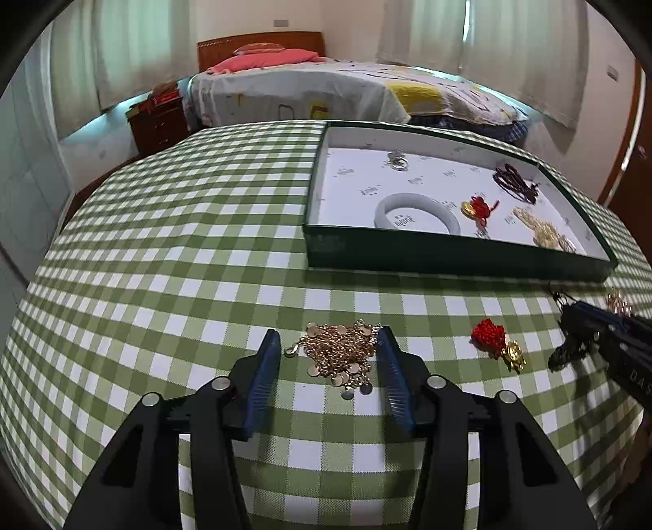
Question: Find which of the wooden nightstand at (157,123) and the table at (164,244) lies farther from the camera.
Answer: The wooden nightstand.

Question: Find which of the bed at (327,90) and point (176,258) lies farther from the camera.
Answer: The bed at (327,90).

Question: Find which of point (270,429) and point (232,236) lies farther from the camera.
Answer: Point (232,236).

